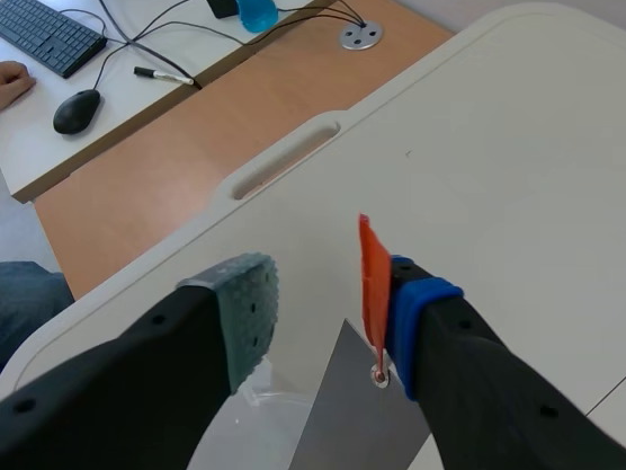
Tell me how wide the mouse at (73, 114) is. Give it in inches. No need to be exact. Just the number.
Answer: 2
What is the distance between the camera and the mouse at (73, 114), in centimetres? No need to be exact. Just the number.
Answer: 74
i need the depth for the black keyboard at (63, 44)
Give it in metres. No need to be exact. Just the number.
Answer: 0.87
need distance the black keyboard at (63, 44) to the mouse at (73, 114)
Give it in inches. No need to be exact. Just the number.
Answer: 10
